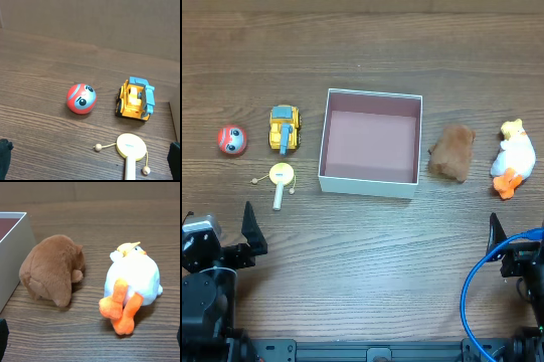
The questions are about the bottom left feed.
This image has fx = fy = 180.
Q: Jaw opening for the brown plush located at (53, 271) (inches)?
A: 3.5 inches
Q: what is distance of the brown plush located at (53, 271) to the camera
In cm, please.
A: 25.2 centimetres
